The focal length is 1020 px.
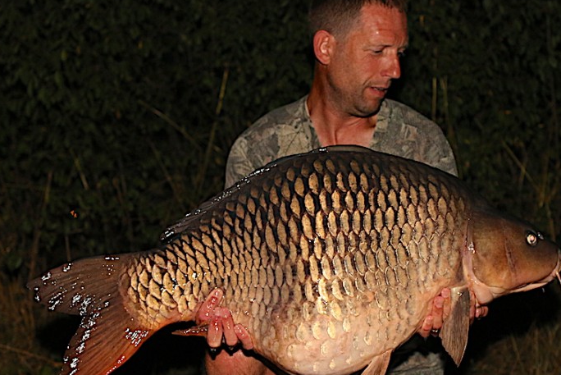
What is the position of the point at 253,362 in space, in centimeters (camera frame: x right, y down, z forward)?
(-7, 43, 252)

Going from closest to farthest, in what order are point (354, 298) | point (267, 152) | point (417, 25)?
1. point (354, 298)
2. point (267, 152)
3. point (417, 25)

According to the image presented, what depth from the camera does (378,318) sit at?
210 cm

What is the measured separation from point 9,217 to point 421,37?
5.37 feet

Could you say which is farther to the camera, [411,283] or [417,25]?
[417,25]

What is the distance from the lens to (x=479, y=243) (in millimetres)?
2184

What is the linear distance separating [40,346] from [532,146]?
75.3 inches

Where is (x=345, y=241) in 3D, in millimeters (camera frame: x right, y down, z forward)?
(132, 110, 2072)

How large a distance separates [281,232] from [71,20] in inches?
68.0

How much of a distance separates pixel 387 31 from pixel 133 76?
1.18 meters

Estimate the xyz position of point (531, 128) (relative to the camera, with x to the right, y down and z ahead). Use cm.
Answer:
(89, -21, 363)

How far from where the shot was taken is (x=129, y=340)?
7.05ft

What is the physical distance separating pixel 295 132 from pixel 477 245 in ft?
2.73

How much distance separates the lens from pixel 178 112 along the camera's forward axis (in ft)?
12.0

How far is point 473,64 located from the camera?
11.5 ft

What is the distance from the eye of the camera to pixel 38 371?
360 cm

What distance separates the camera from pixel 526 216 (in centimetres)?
365

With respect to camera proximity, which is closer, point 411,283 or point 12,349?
point 411,283

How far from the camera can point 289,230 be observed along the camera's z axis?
2.09 meters

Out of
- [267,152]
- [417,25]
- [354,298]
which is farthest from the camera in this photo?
[417,25]

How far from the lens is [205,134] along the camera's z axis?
369 cm

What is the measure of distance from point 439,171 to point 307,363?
50 centimetres

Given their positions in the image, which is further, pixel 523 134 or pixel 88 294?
pixel 523 134
